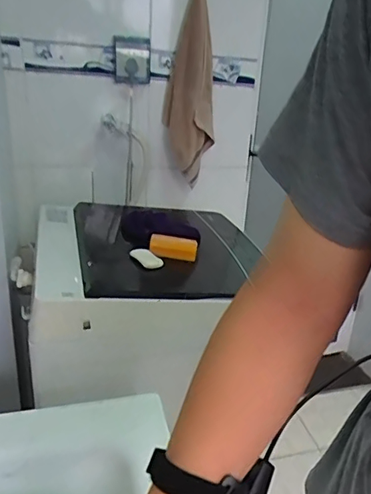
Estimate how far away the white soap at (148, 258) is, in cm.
111.1
